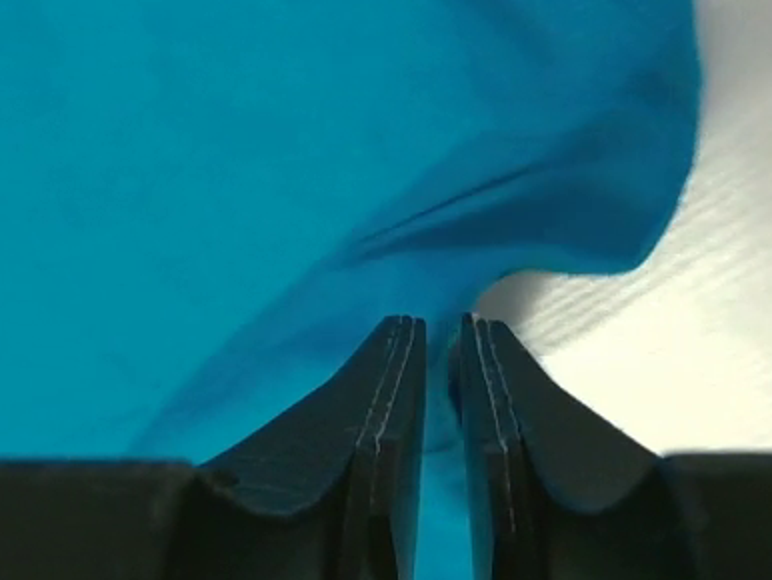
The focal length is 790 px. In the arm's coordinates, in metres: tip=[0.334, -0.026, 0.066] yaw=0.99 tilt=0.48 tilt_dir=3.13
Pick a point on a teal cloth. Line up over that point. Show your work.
Teal cloth: pixel (223, 57)
Spot straight below the gripper: (488, 209)
Error right in the picture ≈ -0.066 m
Error up in the picture ≈ 0.035 m
Picture right, in the arm's axes = (cos(yaw), sin(yaw)) = (cos(0.99), sin(0.99)) = (0.549, 0.836)
Picture up, in the arm's axes = (-sin(yaw), cos(yaw)) = (-0.836, 0.549)
Move = error right · picture right + error up · picture up = -0.066 · (0.549, 0.836) + 0.035 · (-0.836, 0.549) = (-0.065, -0.036) m
Goal = tip + move = (0.334, -0.026) + (-0.065, -0.036) = (0.269, -0.062) m
Length of the move = √((-0.065)² + (-0.036)²) = 0.074 m
Lined up before moving (within 0.02 m)? 0.074 ≥ 0.02, so no
